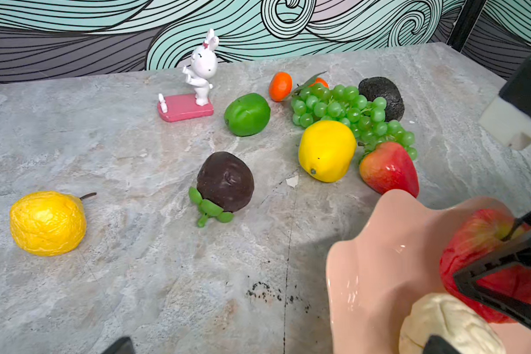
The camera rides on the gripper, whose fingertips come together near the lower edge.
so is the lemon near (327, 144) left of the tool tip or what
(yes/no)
No

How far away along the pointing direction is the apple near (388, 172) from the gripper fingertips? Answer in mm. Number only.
241

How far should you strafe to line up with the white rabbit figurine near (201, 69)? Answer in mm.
left: 99

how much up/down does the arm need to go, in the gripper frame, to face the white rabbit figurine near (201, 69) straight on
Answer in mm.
up: 32

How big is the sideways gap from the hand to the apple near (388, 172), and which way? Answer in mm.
right: 129

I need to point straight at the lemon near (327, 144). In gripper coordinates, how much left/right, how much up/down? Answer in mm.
right: 59 and down: 30

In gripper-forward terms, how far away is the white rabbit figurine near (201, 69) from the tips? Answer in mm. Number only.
358

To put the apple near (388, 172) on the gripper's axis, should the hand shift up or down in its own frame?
down

